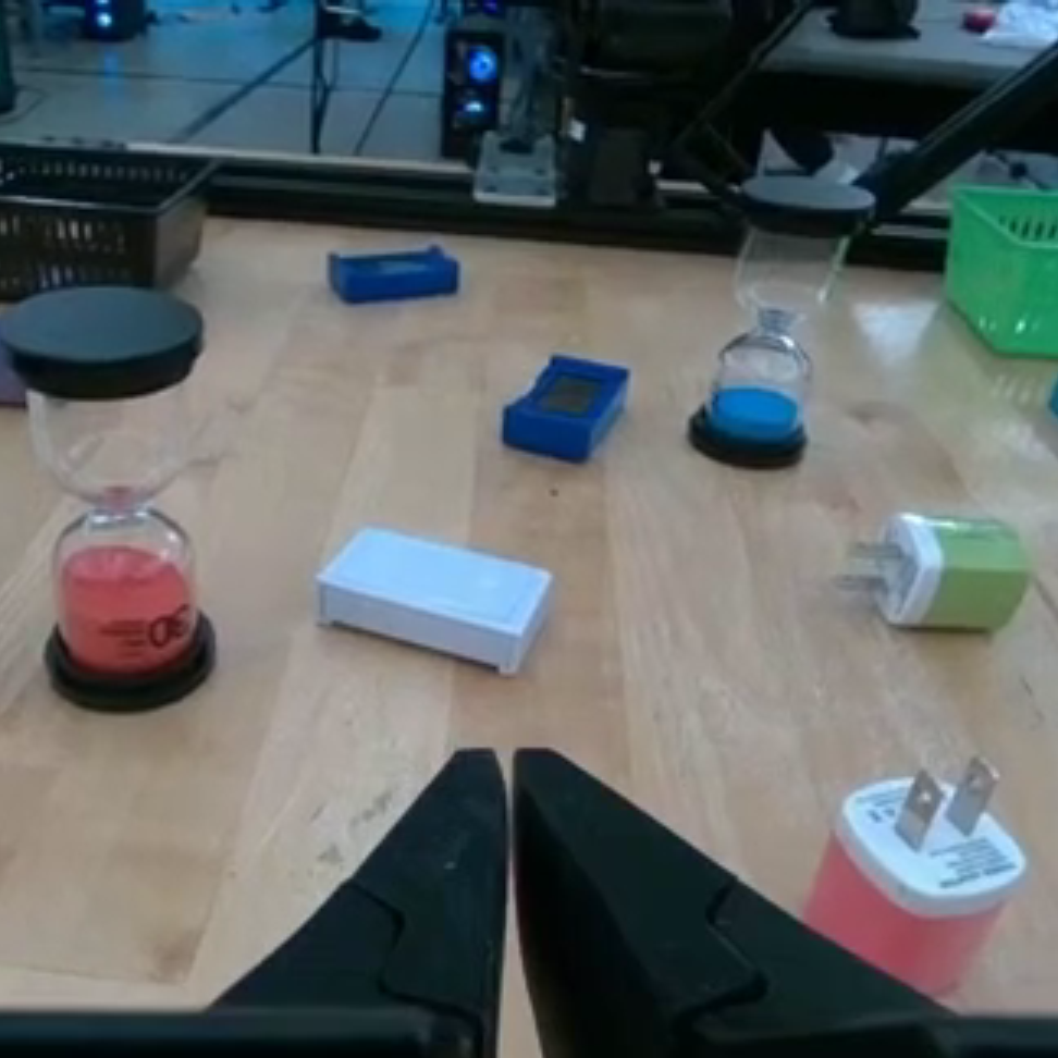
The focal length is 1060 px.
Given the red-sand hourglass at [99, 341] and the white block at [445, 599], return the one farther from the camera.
The white block.
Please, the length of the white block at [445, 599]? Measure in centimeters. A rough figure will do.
6 centimeters.
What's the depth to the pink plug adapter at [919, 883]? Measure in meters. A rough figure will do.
0.19 meters.
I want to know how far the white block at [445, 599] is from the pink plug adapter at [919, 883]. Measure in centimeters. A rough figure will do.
14 centimeters.
